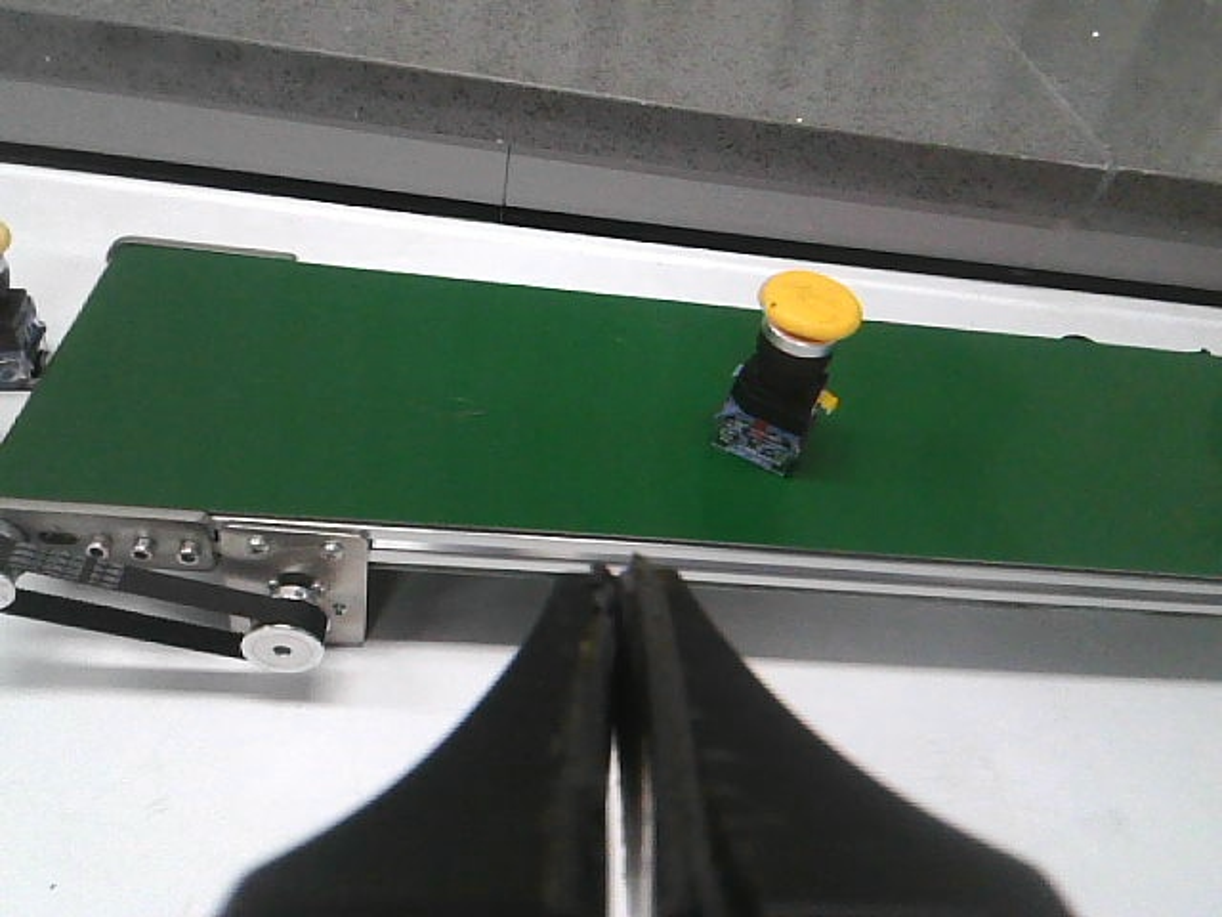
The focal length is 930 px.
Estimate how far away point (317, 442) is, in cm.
35.0
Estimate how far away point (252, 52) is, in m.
0.52
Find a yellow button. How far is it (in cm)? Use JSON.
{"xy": [808, 306], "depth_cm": 33.6}
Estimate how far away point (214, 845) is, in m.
0.31
